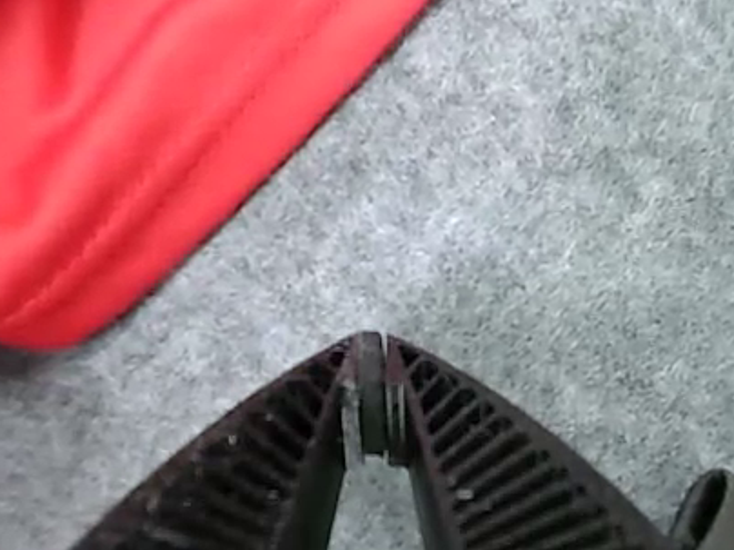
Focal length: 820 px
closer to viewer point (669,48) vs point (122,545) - point (122,545)
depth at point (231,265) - 15.5 cm
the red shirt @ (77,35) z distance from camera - 14.6 cm
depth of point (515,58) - 16.0 cm
